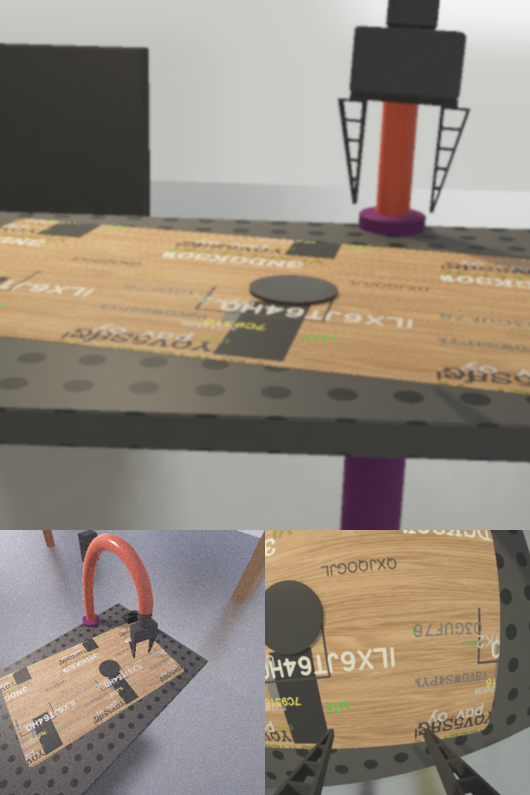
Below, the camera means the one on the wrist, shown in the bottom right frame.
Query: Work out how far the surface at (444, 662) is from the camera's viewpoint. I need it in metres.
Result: 0.241
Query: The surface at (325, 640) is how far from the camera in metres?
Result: 0.213
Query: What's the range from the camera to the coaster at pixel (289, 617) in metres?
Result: 0.196
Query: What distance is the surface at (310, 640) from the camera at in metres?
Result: 0.207
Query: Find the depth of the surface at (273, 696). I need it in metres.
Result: 0.222
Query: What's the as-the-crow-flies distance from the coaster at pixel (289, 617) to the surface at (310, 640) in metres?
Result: 0.039
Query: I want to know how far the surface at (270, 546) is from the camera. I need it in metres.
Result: 0.171
